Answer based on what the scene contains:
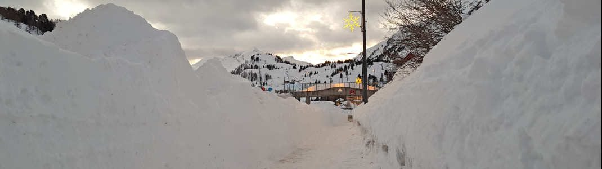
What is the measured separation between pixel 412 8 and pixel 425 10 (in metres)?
0.46

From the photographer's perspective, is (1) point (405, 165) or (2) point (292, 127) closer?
(1) point (405, 165)

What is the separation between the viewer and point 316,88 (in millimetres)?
46656

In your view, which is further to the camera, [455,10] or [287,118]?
[287,118]

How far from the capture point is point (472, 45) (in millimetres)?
3621

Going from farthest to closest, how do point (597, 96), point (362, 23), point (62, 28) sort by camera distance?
point (362, 23)
point (62, 28)
point (597, 96)

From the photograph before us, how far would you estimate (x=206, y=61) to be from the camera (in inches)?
416

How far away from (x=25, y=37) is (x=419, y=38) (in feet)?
33.8

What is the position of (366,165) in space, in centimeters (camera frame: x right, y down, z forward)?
(169, 208, 770)

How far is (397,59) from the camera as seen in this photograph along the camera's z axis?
1179cm

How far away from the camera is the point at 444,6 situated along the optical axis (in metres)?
10.1

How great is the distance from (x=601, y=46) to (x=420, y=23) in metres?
9.23

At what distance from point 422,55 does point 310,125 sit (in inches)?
371

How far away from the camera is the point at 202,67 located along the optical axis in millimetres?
9781

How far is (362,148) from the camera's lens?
387 inches

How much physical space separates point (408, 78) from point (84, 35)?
21.9 feet

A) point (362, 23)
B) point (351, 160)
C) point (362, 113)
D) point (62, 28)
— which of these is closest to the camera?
point (62, 28)

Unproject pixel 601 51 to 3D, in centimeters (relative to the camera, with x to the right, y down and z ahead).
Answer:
(193, -21, 192)

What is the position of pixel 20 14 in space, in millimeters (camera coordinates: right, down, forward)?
(-11478, -2867, 12211)

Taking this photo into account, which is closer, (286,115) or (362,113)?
(362,113)

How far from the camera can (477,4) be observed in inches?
404

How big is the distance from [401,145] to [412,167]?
1.86ft

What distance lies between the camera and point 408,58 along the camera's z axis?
1084 centimetres
